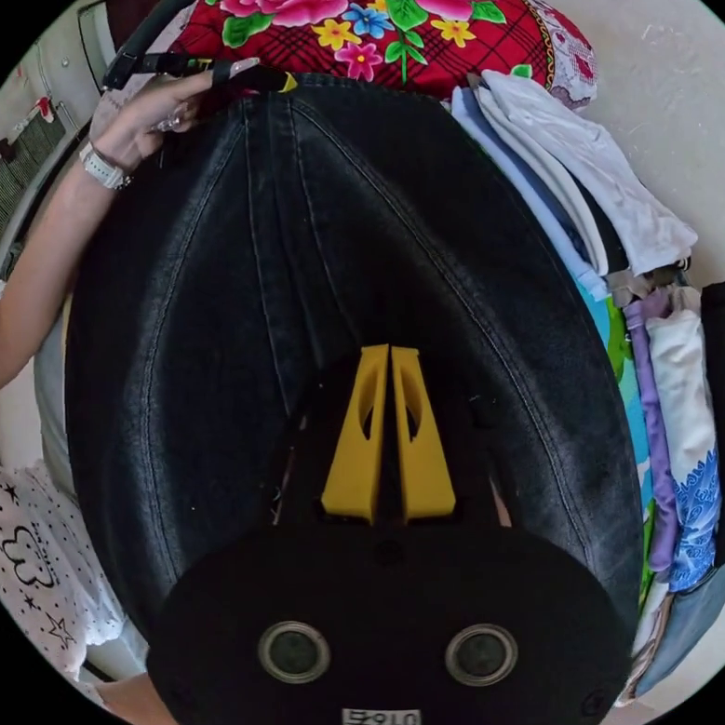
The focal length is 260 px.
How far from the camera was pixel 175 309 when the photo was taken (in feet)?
0.791

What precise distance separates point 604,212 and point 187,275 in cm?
51.5

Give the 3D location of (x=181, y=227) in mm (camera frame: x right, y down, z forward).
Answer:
(-238, -167, 266)

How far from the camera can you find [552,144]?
0.237 meters

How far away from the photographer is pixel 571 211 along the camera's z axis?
23.5 cm

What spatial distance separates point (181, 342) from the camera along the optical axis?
0.232 m

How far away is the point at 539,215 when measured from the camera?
30.3 cm

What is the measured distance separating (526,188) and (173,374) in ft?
1.753

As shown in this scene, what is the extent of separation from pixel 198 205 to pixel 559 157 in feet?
1.659

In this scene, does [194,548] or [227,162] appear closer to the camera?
[194,548]

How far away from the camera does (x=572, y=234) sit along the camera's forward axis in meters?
0.262

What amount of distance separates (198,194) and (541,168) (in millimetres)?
485

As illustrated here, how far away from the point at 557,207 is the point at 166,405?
54.7 centimetres

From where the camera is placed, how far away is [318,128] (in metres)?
0.312

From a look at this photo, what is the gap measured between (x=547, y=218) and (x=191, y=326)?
490mm

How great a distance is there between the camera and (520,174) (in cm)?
30.2

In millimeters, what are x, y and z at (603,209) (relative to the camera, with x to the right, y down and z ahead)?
(303, -195, 203)

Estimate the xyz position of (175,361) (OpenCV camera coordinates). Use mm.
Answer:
(-189, 0, 228)

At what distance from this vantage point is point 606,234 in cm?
20.7
